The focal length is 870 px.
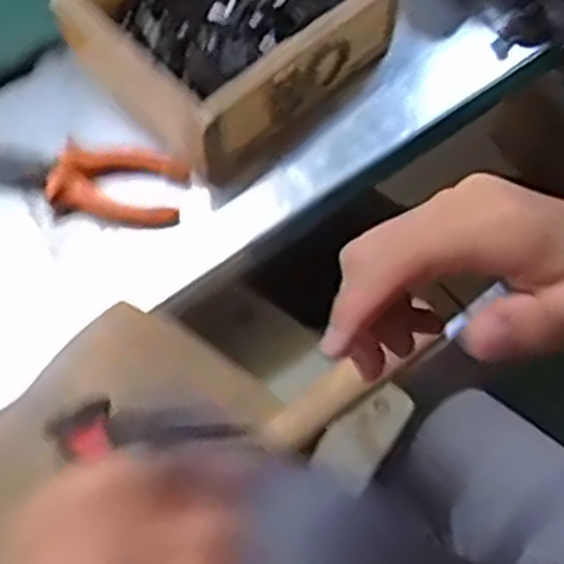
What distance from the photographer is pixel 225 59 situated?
0.59 metres

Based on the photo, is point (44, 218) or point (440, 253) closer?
point (440, 253)

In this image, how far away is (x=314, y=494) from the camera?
0.26 meters

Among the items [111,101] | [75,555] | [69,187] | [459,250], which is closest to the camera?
[75,555]

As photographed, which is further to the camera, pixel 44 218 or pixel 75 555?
pixel 44 218

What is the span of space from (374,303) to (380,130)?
316 mm

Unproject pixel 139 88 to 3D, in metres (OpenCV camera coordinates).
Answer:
(-0.092, -0.126, 0.569)

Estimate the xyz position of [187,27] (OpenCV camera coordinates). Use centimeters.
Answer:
(-6.5, -17.8, 61.0)

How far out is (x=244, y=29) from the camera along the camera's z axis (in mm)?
607

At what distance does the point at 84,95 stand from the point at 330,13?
184 millimetres

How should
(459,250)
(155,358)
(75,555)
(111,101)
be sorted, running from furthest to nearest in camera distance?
(111,101) → (155,358) → (459,250) → (75,555)

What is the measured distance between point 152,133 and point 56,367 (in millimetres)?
194

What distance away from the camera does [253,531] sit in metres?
0.25

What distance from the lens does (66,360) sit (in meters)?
0.49

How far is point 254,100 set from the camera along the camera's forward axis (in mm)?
585

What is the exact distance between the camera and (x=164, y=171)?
22.76 inches

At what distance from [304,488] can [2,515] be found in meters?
0.25

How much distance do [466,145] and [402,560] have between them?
4.424 ft

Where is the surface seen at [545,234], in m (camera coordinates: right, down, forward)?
(0.096, -0.017, 0.311)

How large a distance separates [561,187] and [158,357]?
48.65 inches

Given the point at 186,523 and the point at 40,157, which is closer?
the point at 186,523

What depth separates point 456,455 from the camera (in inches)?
29.43

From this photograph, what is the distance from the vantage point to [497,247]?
302 millimetres
